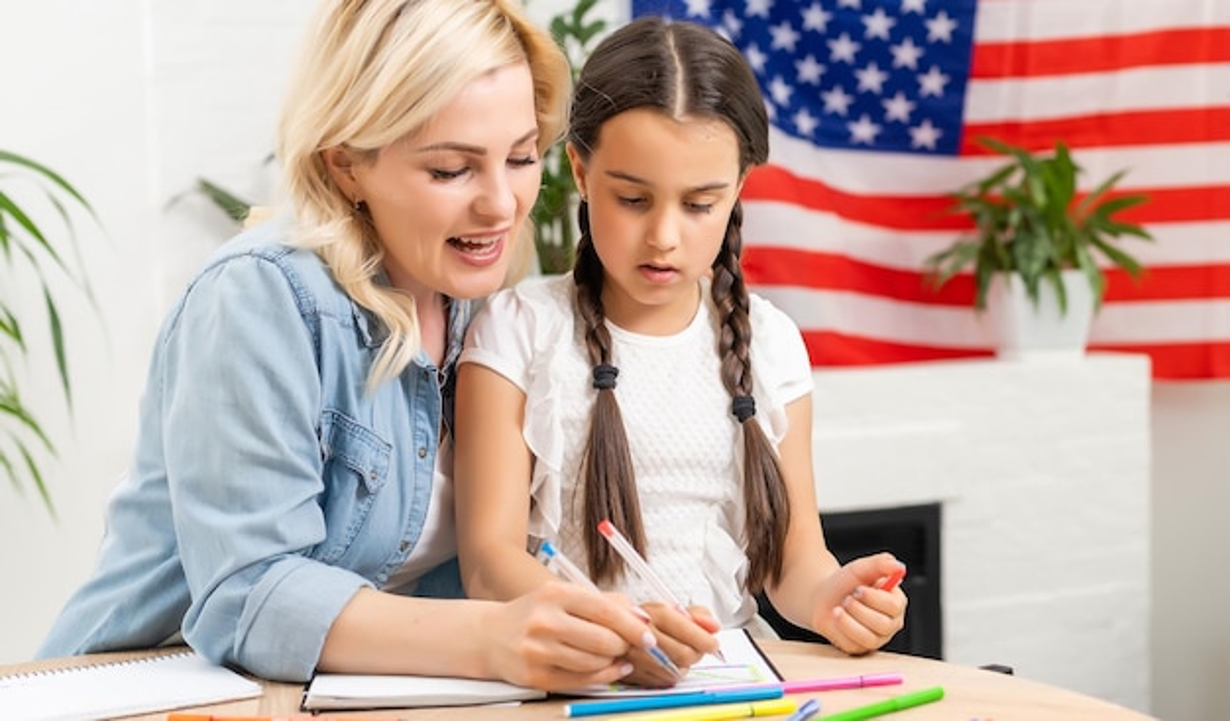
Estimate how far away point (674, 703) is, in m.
1.046
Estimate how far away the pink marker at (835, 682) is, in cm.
111.4
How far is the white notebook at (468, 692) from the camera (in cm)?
107.7
